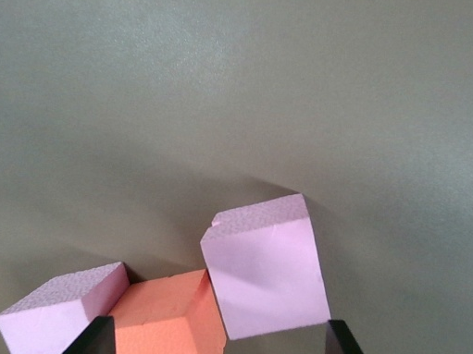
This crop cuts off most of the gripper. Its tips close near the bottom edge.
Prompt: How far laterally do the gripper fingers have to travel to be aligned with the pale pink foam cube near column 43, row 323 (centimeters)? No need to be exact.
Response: 11 cm to the left.

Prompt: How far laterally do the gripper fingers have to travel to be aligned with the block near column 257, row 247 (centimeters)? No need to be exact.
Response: 2 cm to the right.

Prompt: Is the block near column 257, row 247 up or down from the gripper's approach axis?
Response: Up.

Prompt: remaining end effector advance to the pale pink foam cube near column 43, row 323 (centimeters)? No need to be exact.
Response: About 5 cm.

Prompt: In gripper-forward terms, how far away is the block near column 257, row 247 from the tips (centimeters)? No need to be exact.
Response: About 3 cm.

